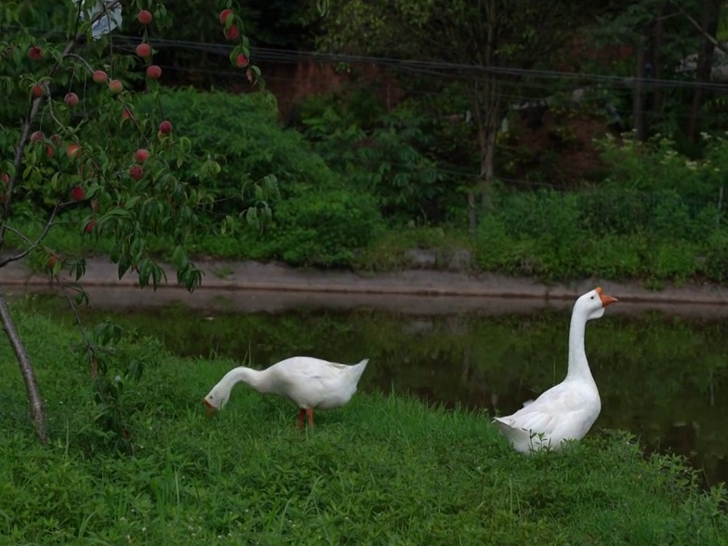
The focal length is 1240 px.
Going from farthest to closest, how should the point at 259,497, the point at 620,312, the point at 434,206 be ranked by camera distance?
the point at 434,206 > the point at 620,312 > the point at 259,497

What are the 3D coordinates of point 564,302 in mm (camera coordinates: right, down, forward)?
(3193, 473, 19689)

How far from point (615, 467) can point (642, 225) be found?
1384cm

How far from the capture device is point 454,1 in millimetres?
22768

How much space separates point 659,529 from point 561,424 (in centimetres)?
181

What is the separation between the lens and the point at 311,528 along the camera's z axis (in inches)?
231

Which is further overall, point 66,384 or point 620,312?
point 620,312

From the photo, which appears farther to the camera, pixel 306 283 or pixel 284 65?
pixel 284 65

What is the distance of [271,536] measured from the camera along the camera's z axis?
5617mm

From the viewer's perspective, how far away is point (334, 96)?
2634 cm

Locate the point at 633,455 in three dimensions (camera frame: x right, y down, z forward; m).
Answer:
(1.77, 1.20, 8.13)

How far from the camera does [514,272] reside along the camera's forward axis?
797 inches

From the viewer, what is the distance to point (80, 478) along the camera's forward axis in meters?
6.00

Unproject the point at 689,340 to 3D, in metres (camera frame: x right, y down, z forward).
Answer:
(4.39, 0.91, 16.69)

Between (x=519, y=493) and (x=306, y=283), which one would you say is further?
(x=306, y=283)

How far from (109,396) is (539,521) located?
7.67ft

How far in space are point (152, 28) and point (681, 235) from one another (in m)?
12.0

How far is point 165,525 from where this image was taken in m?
5.65

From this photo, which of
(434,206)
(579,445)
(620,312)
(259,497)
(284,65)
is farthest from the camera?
(284,65)

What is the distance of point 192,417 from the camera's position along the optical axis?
27.1 ft

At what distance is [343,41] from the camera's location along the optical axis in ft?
75.3

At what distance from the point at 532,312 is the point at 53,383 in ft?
35.8

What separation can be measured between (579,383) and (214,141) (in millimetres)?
13138
